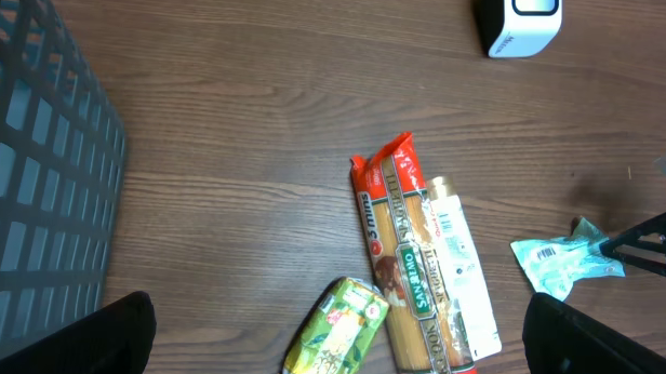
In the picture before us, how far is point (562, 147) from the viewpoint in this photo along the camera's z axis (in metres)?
0.497

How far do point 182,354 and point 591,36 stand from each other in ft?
2.402

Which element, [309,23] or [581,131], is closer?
[309,23]

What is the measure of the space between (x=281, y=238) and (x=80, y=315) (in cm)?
19.4

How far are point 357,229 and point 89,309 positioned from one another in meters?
0.273

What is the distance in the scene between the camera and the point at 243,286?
15.00 inches

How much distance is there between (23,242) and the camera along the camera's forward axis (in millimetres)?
195

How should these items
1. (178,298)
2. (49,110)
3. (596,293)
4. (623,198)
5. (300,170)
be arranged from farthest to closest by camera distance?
(623,198) → (596,293) → (300,170) → (178,298) → (49,110)

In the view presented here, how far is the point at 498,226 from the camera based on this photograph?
0.451 m

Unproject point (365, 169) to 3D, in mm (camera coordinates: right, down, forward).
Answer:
(38, -21, 407)

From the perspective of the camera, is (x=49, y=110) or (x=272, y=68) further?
(x=272, y=68)

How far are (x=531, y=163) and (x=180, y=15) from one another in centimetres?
50.5

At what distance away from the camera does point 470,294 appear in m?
0.389

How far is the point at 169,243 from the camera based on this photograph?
0.378 metres

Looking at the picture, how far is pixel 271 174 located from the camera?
0.416m

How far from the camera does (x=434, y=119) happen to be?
0.471 metres

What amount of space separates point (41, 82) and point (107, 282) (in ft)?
0.757

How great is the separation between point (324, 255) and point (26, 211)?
273mm

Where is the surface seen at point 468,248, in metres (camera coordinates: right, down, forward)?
(0.151, 0.068, 0.391)

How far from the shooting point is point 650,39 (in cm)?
57.9

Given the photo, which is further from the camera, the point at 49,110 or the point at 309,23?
the point at 309,23

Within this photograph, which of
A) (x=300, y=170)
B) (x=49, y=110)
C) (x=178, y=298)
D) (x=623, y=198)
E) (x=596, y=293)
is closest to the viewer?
(x=49, y=110)

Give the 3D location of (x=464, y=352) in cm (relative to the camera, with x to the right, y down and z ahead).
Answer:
(13.1, 16.5, 34.7)
